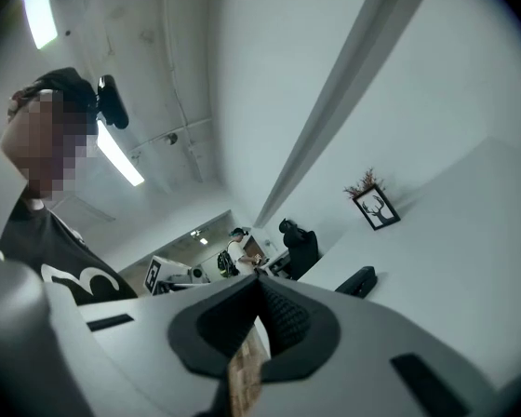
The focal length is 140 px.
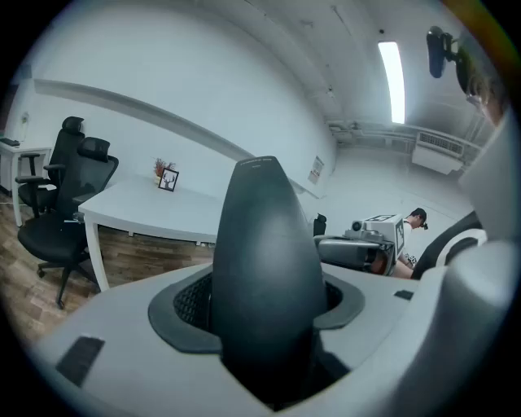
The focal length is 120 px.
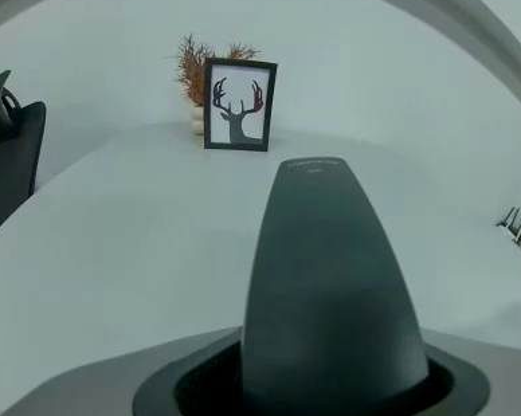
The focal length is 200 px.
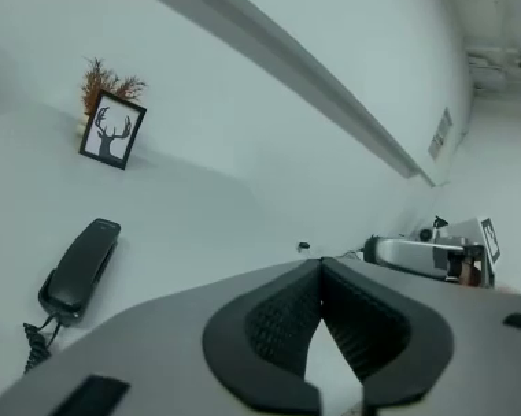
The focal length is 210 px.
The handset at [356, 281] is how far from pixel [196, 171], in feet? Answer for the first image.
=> It comes to 10.6ft.
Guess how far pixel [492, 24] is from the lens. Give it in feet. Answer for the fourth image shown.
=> Pixel [492, 24] sits about 1.9ft away.
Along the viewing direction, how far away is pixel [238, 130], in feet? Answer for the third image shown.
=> I'd estimate 1.5ft.
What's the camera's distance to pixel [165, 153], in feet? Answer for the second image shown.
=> It's about 3.4ft away.
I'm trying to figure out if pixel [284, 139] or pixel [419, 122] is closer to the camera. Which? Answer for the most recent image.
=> Pixel [284, 139] sits closer.
